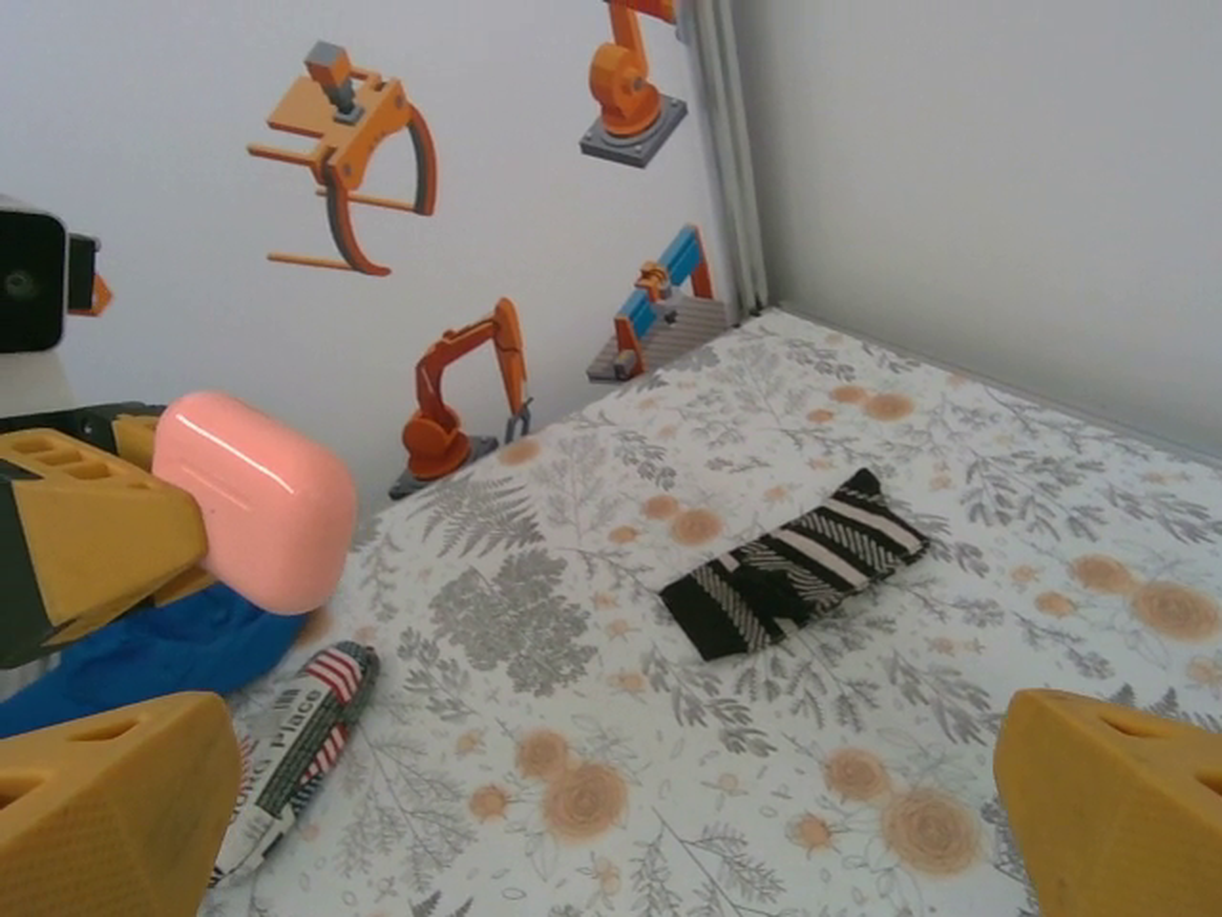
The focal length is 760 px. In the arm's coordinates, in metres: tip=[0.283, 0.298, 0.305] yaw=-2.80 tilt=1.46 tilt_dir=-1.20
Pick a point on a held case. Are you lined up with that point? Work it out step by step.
Held case: at (258, 497)
Where the gripper would land if lowered vertically: below the image
Gap right in the image: about -0.085 m
Gap up in the image: about 0.081 m
Image right, in the arm's axes = (cos(yaw), sin(yaw)) = (cos(-2.80), sin(-2.80)) = (-0.942, -0.335)
Image up, in the arm's axes = (-sin(yaw), cos(yaw)) = (0.335, -0.942)
Move = gap right * image right + gap up * image up = -0.085 * (-0.942, -0.335) + 0.081 * (0.335, -0.942) = (0.107, -0.048) m
New position = tip + move = (0.283, 0.298) + (0.107, -0.048) = (0.390, 0.250) m
Length of the move = sqrt(0.107^2 + (-0.048)^2) = 0.117 m
Lined up (within 0.02 m)? 0.117 >= 0.02, so no
